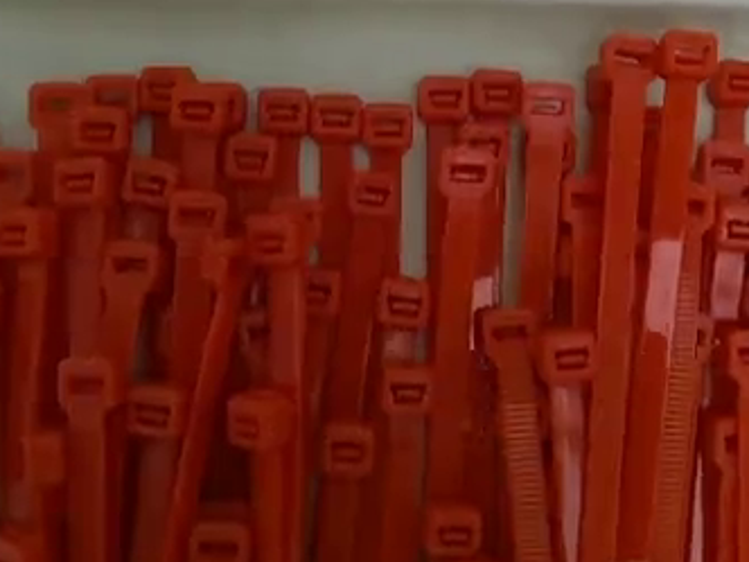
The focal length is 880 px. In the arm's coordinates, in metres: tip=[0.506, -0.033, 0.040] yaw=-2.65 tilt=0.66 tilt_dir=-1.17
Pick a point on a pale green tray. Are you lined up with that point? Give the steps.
Pale green tray: at (328, 14)
Going straight down, the gripper lands at: (374, 428)
Error right in the image ≈ -0.009 m
Error up in the image ≈ 0.073 m
Image right, in the arm's axes = (cos(yaw), sin(yaw)) = (cos(-2.65), sin(-2.65)) = (-0.882, -0.472)
Image up, in the arm's axes = (-sin(yaw), cos(yaw)) = (0.472, -0.882)
Move = error right · image right + error up · image up = -0.009 · (-0.882, -0.472) + 0.073 · (0.472, -0.882) = (0.042, -0.060) m
New position = tip + move = (0.506, -0.033) + (0.042, -0.060) = (0.548, -0.093) m
Distance to move = √(0.042² + (-0.060)²) = 0.073 m
Lined up (within 0.02 m)? 0.073 ≥ 0.02, so no
